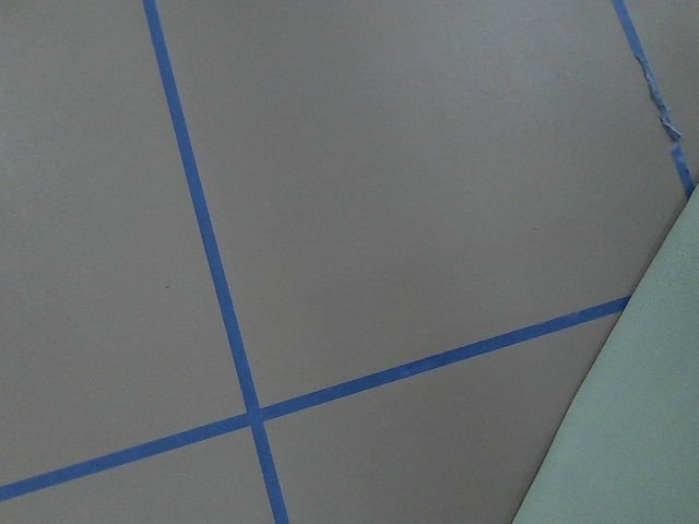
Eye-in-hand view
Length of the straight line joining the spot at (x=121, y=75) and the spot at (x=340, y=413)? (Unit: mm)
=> That's roughly 321 mm.
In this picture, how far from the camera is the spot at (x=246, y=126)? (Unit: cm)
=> Close to 41.3 cm.
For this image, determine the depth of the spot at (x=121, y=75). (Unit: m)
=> 0.411 m from the camera.
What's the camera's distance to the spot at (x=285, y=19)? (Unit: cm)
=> Roughly 42.8 cm from the viewpoint.
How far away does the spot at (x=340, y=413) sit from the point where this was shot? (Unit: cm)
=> It's roughly 38.7 cm from the lens.
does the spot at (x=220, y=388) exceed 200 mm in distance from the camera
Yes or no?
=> Yes
